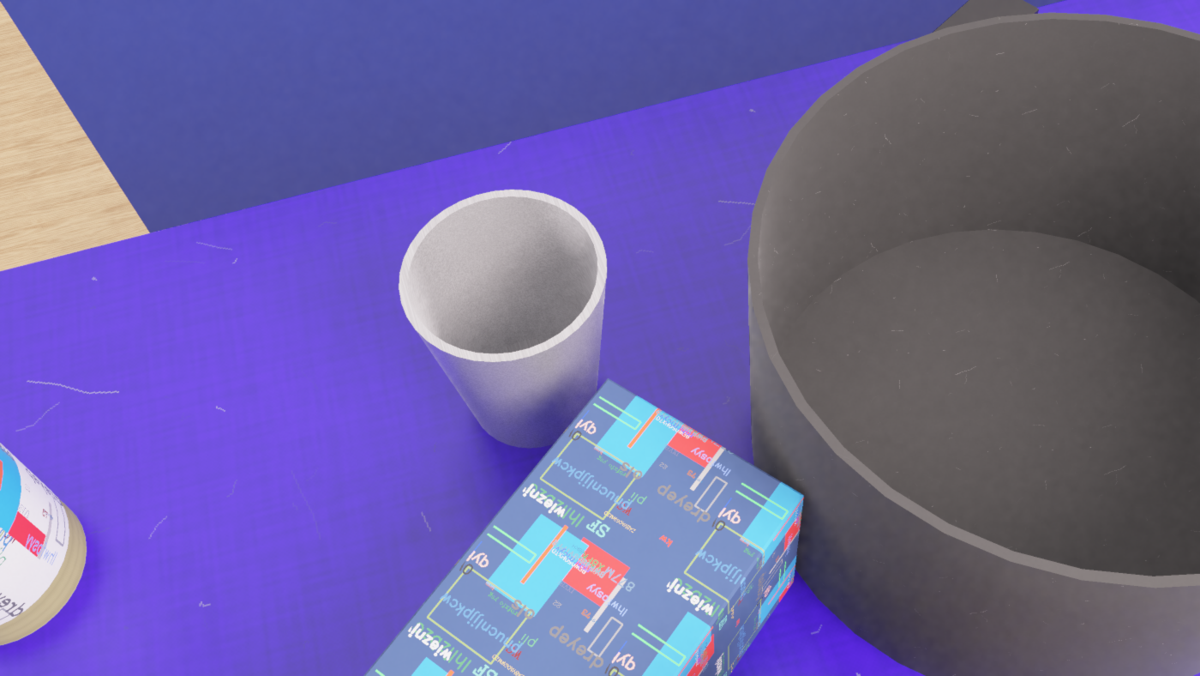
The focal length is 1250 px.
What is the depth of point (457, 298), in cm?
46.0
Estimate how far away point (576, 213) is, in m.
0.430
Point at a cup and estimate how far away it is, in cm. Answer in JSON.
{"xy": [511, 303], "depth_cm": 47.9}
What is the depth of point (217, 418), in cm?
49.4
